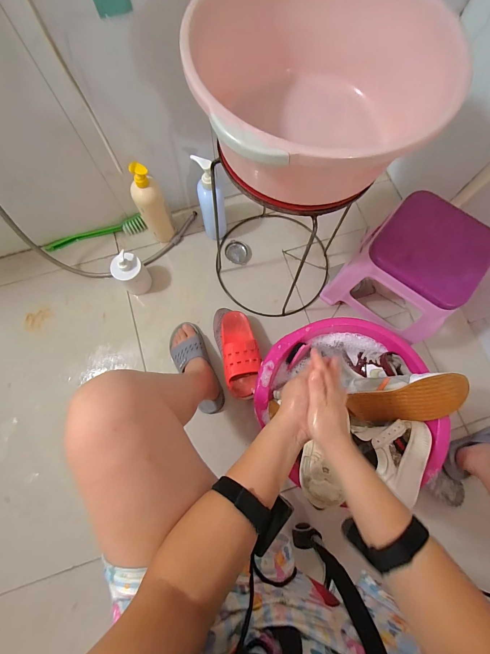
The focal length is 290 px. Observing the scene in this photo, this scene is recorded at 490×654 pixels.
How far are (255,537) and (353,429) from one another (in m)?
0.359

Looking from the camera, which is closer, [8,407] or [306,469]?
[306,469]

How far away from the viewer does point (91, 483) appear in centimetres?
32.2

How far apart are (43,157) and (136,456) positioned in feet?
2.478

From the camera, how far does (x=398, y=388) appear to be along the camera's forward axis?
0.614m

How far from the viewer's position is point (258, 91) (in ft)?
1.527

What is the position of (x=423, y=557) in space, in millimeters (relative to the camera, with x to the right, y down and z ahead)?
(189, 243, 305)

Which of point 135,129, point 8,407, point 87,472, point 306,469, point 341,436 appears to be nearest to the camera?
point 87,472

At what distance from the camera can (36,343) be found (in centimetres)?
84.8

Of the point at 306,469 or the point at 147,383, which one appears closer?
the point at 147,383

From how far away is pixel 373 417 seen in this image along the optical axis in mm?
641

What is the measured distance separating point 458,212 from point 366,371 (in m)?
0.405

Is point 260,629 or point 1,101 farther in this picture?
point 1,101

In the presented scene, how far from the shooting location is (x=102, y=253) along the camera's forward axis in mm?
923

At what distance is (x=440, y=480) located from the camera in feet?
2.373

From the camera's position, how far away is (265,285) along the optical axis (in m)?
0.901

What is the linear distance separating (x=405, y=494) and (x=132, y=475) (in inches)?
17.86

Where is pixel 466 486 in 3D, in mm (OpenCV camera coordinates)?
(561, 404, 729)

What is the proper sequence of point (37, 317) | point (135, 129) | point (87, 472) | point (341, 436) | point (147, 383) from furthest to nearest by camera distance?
1. point (37, 317)
2. point (135, 129)
3. point (147, 383)
4. point (341, 436)
5. point (87, 472)

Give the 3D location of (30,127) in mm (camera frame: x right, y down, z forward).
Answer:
(-467, -433, 627)

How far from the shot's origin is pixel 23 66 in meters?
0.524

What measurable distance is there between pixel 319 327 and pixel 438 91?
440mm

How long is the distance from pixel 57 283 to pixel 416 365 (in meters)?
1.060
